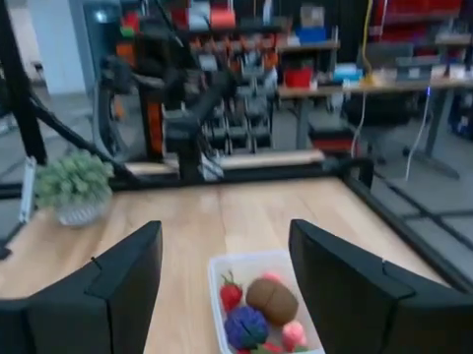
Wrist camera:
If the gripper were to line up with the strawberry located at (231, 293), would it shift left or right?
right
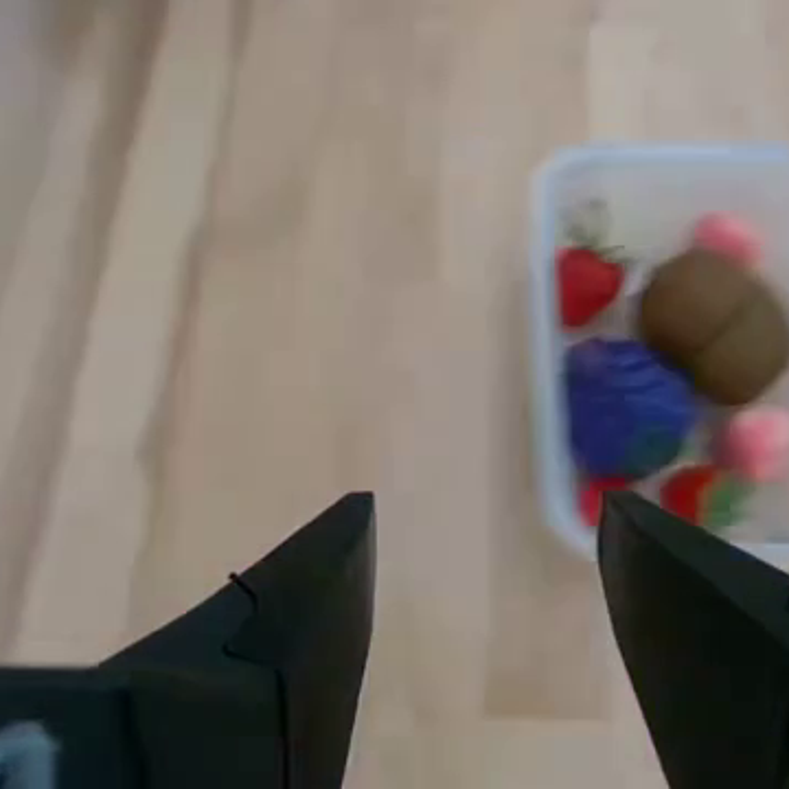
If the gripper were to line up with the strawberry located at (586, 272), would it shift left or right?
right
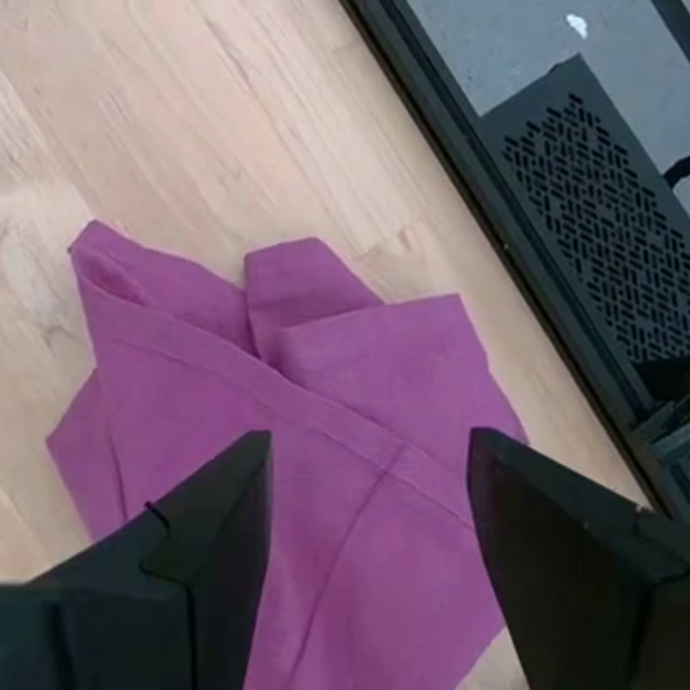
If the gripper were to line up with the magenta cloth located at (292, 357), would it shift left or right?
left
